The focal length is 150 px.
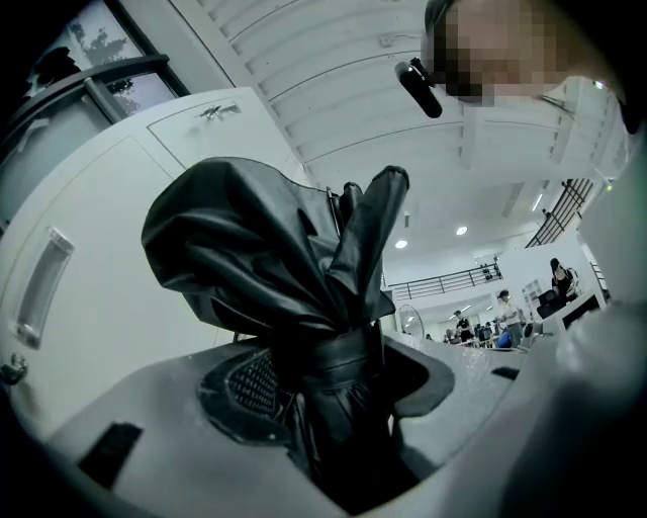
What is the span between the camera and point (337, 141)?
133.6 centimetres

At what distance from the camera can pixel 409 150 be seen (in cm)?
134.0

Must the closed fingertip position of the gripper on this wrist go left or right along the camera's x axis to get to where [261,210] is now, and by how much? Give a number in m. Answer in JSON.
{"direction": "left", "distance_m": 0.035}

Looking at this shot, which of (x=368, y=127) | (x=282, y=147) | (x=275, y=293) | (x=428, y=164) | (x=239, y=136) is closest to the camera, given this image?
(x=275, y=293)

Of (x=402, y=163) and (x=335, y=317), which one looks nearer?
(x=335, y=317)

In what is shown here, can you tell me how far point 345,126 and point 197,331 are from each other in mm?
1769

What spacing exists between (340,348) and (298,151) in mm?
1842

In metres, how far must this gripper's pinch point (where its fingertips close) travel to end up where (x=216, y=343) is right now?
0.19

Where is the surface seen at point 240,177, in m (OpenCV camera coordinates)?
(-0.039, -0.037, 0.060)

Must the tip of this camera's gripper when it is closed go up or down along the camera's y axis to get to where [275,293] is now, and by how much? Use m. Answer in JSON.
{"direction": "up", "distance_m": 0.038}

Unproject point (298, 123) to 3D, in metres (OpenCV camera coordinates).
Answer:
(-0.248, -1.305, 1.194)

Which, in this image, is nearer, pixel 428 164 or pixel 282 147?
pixel 282 147

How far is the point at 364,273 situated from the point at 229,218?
0.219ft

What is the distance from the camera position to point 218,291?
63 mm

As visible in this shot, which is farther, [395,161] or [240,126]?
[395,161]

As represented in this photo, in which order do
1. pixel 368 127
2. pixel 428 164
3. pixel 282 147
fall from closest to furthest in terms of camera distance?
pixel 282 147
pixel 368 127
pixel 428 164

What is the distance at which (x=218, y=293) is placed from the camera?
0.204 feet

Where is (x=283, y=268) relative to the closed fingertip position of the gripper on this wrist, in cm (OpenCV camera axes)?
(-2.6, -4.9, -4.5)

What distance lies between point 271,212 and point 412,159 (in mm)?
2037

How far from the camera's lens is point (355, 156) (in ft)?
4.81

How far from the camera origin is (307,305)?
63mm

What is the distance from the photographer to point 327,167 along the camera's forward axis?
5.242 feet

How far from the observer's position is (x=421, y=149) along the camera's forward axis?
4.297ft

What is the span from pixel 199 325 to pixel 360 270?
0.749ft

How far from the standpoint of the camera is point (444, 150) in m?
1.26

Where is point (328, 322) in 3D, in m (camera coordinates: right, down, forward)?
(0.002, 0.027, 0.062)

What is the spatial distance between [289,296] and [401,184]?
0.237 ft
